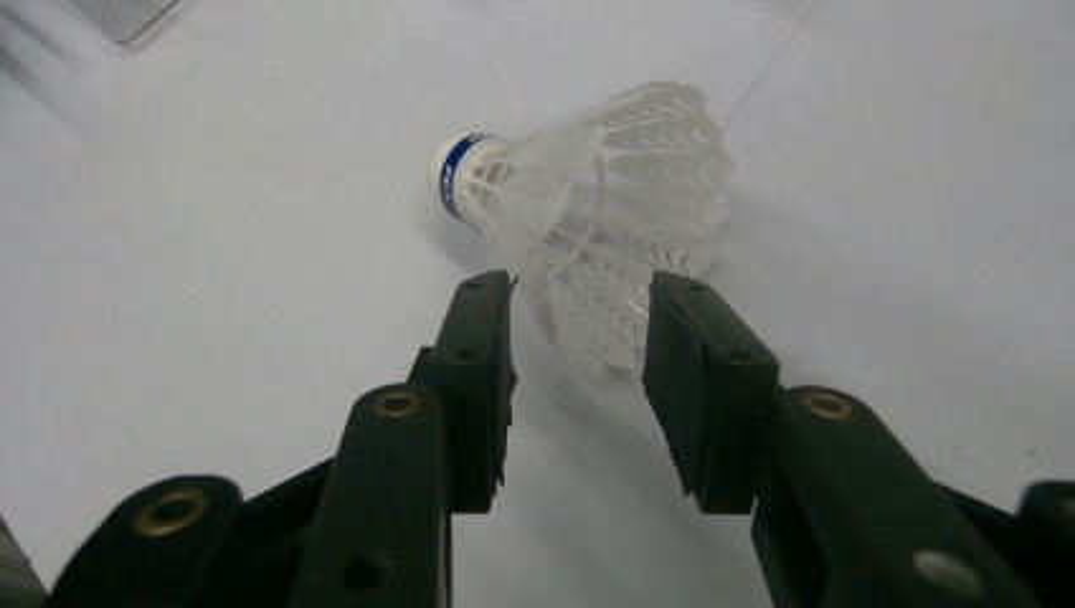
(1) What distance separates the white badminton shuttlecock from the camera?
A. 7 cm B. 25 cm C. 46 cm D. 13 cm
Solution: D. 13 cm
